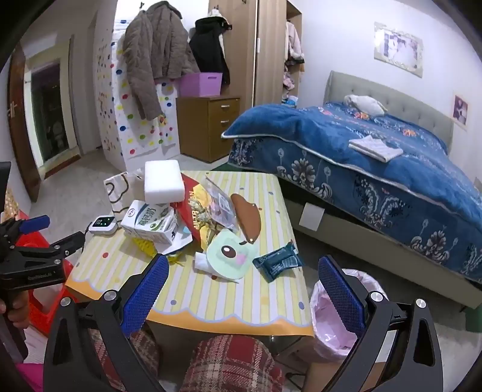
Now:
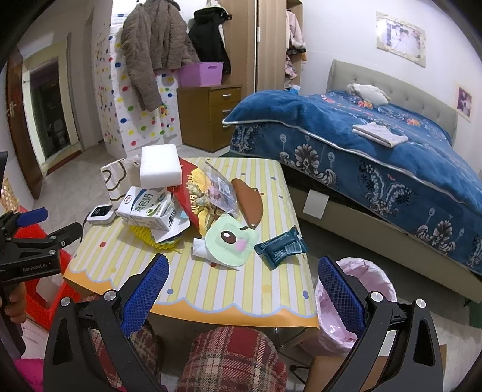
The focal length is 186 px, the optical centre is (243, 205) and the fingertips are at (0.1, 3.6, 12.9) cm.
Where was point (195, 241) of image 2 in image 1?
[196, 255]
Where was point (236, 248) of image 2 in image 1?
[236, 262]
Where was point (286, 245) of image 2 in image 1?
[283, 260]
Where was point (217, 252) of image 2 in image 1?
[217, 265]
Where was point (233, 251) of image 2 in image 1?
[233, 264]
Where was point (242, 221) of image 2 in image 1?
[241, 236]
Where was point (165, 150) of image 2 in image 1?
[168, 166]
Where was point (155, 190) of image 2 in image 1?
[158, 205]
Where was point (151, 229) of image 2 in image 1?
[154, 242]
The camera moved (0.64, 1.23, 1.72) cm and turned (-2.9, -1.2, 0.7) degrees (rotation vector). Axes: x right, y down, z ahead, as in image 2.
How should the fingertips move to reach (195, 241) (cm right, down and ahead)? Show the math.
In image 1: (196, 255)
Lens distortion: small
Corrected for the turn = (196, 255) rotated by (2.9, 1.2, -0.7) degrees = (201, 245)
Parallax in x = 201 - 195 = 6 px, too small to triangulate
Depth by eye ~ 28.6 cm
Right of the camera ~ -7.7 cm
Down from the camera ~ 5.9 cm
Offset = (right, down, depth) - fingertips = (-7.7, 5.9, 28.6) - (0.1, 3.6, 12.9) = (-7.8, 2.3, 15.7) cm
Between the fingers? no
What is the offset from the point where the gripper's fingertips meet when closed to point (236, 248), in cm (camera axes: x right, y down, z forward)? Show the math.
In image 1: (236, 262)
Lens distortion: small
Corrected for the turn = (236, 262) rotated by (2.9, 1.2, -0.7) degrees = (241, 252)
Parallax in x = 241 - 236 = 5 px, too small to triangulate
Depth by eye ~ 29.5 cm
Right of the camera ~ -1.0 cm
Down from the camera ~ 7.0 cm
Offset = (right, down, depth) - fingertips = (-1.0, 7.0, 29.5) - (0.1, 3.6, 12.9) = (-1.1, 3.4, 16.6) cm
Between the fingers? no
